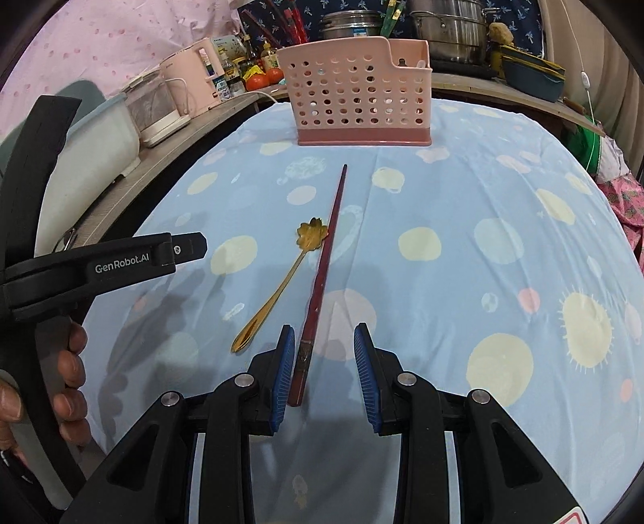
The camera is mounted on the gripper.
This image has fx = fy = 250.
Is the perforated pink plastic holder at pixel (362, 92) at a shallower depth than the spot at pixel (242, 278)? Answer in JSON.
=> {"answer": false}
Is the spot at pixel (459, 183) at a shallower depth than the spot at pixel (173, 355)? Answer in JSON.
=> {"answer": false}
Is the spot at pixel (168, 141) at a shallower depth than the spot at pixel (451, 326)? Answer in JSON.
=> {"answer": false}
Is the spot at pixel (373, 456) at a shallower depth than the spot at pixel (406, 269)? Answer in JSON.
=> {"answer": true}
Checking: how far is the spot at pixel (451, 326) from the perforated pink plastic holder at pixel (362, 92) (millimeters)? Answer in JSON.
=> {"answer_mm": 268}
